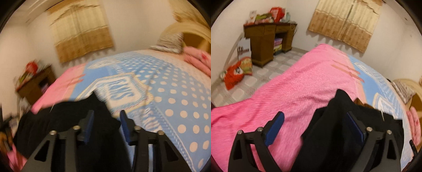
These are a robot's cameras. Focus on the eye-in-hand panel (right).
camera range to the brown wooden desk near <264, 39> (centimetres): 88.1
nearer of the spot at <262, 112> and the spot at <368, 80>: spot at <262, 112>
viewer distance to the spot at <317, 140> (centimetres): 13.4
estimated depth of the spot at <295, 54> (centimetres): 177.7
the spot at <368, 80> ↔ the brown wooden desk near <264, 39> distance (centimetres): 144.1
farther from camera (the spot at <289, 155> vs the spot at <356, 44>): spot at <356, 44>
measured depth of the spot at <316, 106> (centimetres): 22.2
